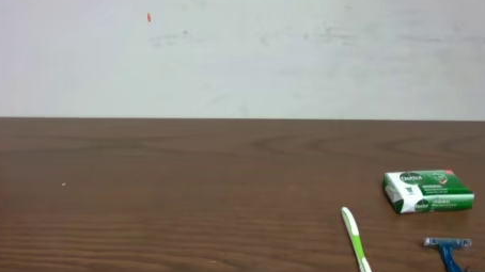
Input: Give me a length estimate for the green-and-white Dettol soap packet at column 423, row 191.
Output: 9.2cm, roughly.
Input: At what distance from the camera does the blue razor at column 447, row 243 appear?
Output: Estimated at 33.8cm.
